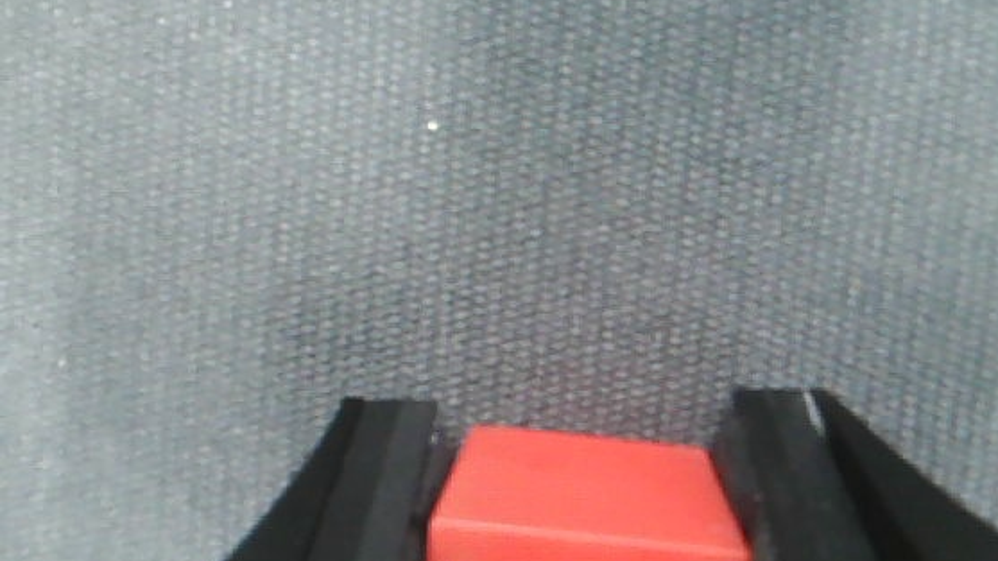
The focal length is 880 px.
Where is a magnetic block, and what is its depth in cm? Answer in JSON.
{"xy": [586, 556], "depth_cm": 9.1}
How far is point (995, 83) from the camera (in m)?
0.12
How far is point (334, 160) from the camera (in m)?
0.12
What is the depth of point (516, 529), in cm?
9.2
